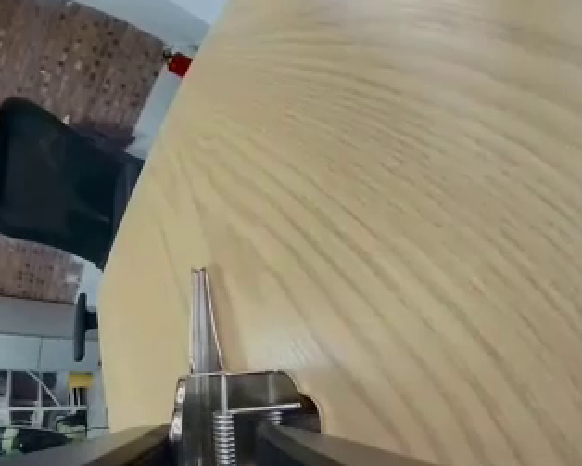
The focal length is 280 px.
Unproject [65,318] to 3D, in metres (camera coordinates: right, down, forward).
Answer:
(-2.213, 0.791, 2.117)

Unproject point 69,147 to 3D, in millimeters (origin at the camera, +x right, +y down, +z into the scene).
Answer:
(-558, -255, 595)

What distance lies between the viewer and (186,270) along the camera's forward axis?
0.588ft

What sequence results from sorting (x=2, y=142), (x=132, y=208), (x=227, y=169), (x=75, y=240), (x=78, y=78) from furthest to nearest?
(x=78, y=78), (x=75, y=240), (x=2, y=142), (x=132, y=208), (x=227, y=169)

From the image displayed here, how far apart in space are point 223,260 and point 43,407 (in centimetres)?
384.3

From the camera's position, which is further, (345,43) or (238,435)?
(345,43)

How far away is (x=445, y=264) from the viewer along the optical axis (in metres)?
0.083

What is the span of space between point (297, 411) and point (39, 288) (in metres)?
3.159

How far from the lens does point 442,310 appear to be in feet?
0.262

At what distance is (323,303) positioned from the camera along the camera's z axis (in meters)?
0.106

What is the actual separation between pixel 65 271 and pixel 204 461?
9.800ft

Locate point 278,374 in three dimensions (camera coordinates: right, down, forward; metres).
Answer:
(-0.003, 0.056, 0.104)

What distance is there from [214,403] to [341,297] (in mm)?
61

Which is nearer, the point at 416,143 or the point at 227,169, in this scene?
the point at 416,143

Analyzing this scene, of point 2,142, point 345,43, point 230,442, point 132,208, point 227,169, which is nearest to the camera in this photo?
point 230,442

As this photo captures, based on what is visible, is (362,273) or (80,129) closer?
(362,273)

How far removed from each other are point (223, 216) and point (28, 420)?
161.05 inches

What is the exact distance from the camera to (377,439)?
77 mm

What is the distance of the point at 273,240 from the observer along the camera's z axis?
0.434 ft

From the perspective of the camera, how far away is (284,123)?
148 millimetres

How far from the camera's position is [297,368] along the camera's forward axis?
10.4 centimetres

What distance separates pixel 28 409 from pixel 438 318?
399.0 centimetres

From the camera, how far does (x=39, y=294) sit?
2.056 meters
